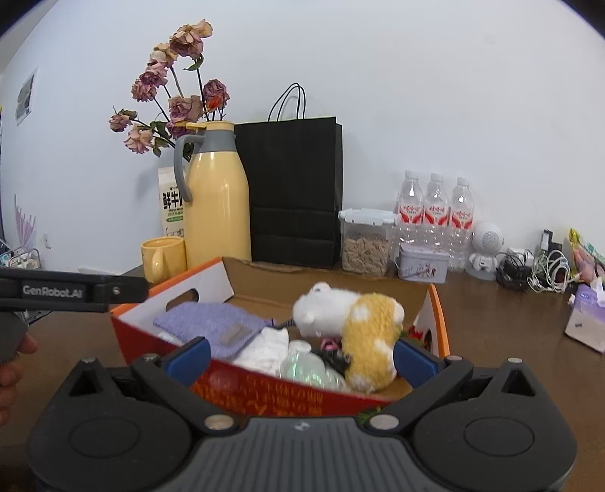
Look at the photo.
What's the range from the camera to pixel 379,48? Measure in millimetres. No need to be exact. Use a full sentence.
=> The estimated depth of pixel 379,48 from the camera is 519 mm.
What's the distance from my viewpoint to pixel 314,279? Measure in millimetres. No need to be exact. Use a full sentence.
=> From where the picture was taken, pixel 314,279 is about 409 mm away.
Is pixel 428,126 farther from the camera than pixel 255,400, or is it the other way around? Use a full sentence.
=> Comparing pixel 428,126 with pixel 255,400, the object at greater depth is pixel 428,126.
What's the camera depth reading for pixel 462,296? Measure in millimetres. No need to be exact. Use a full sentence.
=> The estimated depth of pixel 462,296 from the camera is 487 mm.
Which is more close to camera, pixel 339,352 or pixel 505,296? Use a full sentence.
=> Between pixel 339,352 and pixel 505,296, the lens is nearest to pixel 339,352.
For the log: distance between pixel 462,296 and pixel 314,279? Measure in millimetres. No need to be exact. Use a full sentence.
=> The segment joining pixel 462,296 and pixel 314,279 has a length of 309 mm.
